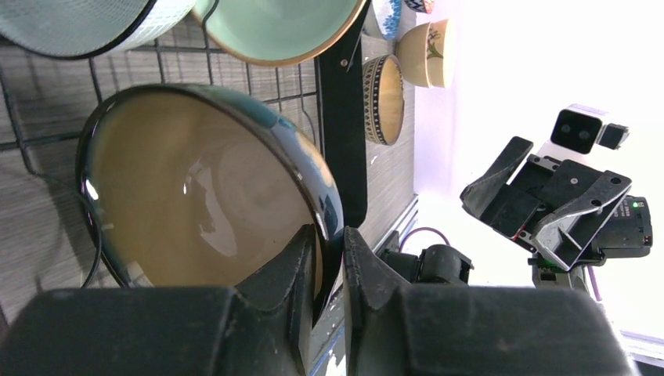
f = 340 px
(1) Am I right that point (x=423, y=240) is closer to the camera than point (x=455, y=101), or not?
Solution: No.
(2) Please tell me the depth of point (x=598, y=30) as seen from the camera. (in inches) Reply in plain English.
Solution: The camera is 24.4 inches from point (x=598, y=30).
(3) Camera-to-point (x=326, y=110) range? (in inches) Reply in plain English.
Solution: It's roughly 13.1 inches from the lens.
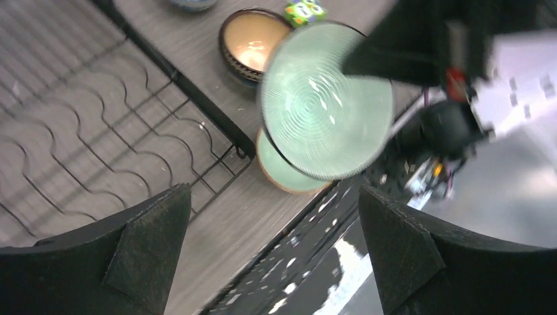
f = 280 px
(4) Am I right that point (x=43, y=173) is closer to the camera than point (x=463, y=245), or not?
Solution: No.
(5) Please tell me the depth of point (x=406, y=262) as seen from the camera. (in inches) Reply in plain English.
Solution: The camera is 3.8 inches from point (x=406, y=262).
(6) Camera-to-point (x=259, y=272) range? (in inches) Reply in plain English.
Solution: It's roughly 15.1 inches from the lens.
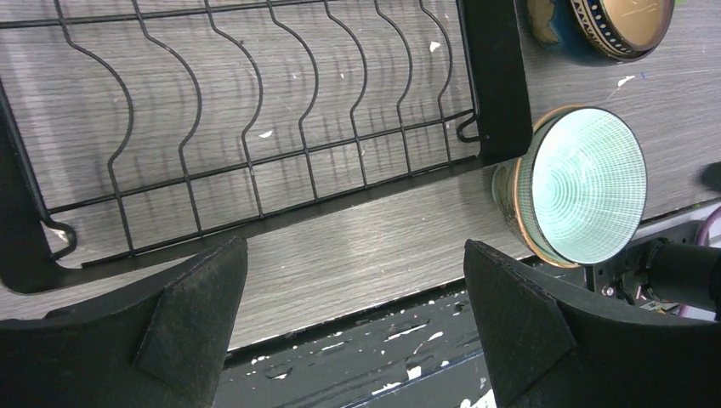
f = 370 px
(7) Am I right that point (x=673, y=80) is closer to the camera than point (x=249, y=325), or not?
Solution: No.
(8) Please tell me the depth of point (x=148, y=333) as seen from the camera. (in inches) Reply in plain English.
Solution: The camera is 3.2 inches from point (x=148, y=333).
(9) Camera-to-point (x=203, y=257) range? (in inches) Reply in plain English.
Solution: It's roughly 4.7 inches from the lens.
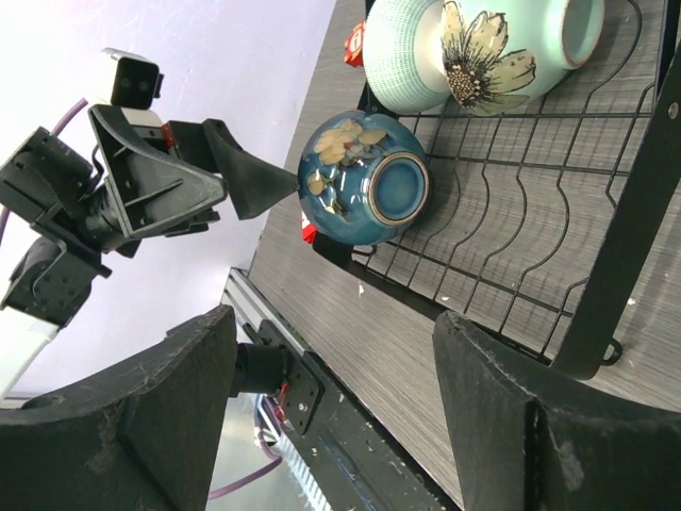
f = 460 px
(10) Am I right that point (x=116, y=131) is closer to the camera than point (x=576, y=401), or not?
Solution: No.
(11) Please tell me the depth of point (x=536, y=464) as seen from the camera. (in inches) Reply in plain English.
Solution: The camera is 2.8 inches from point (x=536, y=464).
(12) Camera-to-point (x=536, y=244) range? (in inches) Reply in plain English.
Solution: It's roughly 13.3 inches from the lens.
